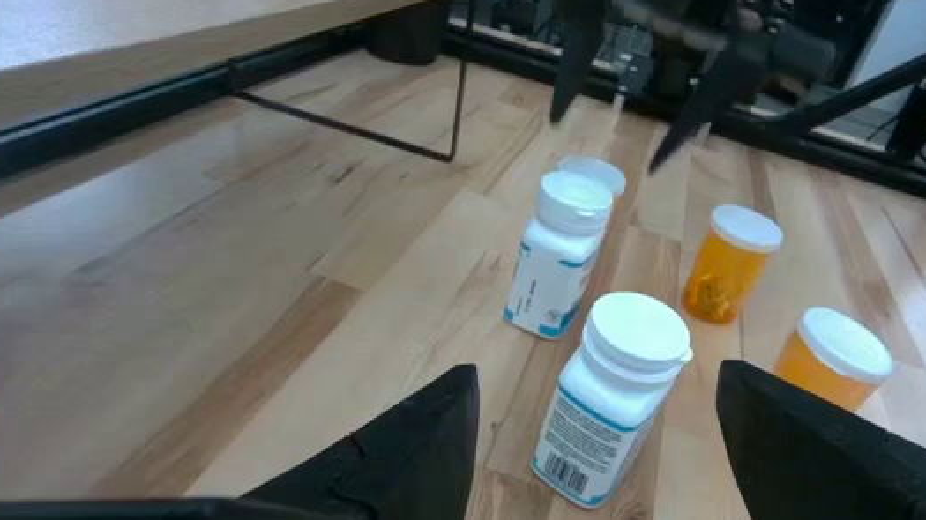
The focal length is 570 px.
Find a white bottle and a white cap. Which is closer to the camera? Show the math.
White bottle: at (619, 372), depth ~ 20.7 cm
White cap: at (843, 344), depth ~ 26.1 cm
Compare the depths: 20.7 < 26.1
Closer: white bottle
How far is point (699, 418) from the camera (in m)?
0.302
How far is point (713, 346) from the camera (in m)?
0.356
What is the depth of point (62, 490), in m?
0.202
